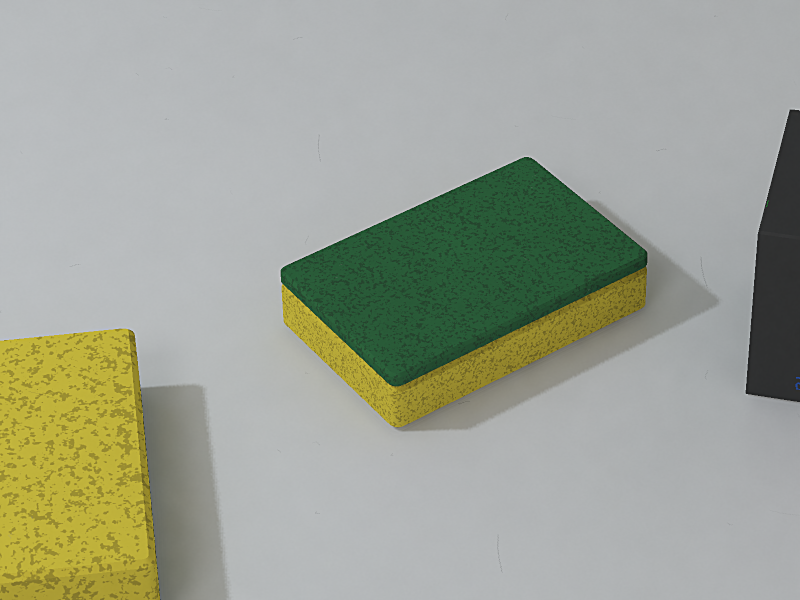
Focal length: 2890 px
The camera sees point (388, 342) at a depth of 97.7 centimetres.
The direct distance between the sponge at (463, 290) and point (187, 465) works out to 11.3 centimetres.
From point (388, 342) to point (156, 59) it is 22.4 centimetres.
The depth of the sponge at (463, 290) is 99.7 centimetres.
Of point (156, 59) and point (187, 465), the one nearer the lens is point (187, 465).
